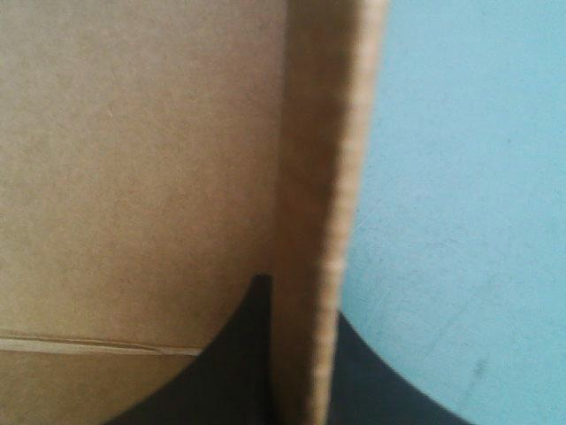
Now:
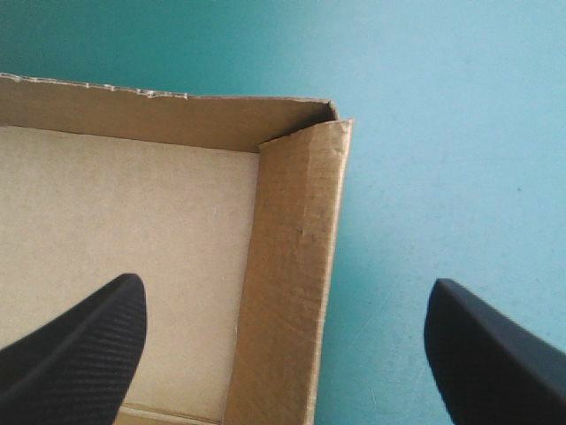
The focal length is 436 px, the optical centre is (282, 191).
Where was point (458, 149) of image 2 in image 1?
[468, 95]
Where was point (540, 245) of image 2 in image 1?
[525, 198]
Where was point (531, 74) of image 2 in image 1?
[548, 39]
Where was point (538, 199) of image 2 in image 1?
[532, 156]
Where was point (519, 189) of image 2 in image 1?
[516, 143]
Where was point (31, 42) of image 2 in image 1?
out of view
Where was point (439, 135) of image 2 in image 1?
[453, 78]
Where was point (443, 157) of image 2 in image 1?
[452, 100]
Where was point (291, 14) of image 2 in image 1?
out of view
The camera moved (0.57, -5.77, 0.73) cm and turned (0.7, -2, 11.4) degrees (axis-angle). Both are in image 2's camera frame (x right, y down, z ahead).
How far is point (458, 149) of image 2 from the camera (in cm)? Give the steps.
Same point in image 1: (468, 95)
Lens distortion: small
Without the rotation = (468, 95) rotated by (-0.7, 2, -11.4) degrees = (463, 62)
Shift in y = 62 - 149 = -87 px
Pixels from centre = 62 - 191 = -129 px
Depth = (focal length · move down - pixels from centre · move ahead) / shift = (436 · (-5.77) - (-129) · 0.73) / (-87) = (-2515.72 - (-94.17)) / (-87) = -2421.55 / (-87) = 27.8 cm
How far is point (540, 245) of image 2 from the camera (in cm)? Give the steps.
Same point in image 1: (525, 198)
Lens distortion: small
Without the rotation = (525, 198) rotated by (-0.7, 2, -11.4) degrees = (542, 153)
Shift in y = 153 - 245 = -92 px
Pixels from centre = 153 - 191 = -38 px
Depth = (focal length · move down - pixels from centre · move ahead) / shift = (436 · (-5.77) - (-38) · 0.73) / (-92) = (-2515.72 - (-27.74)) / (-92) = -2487.98 / (-92) = 27.0 cm
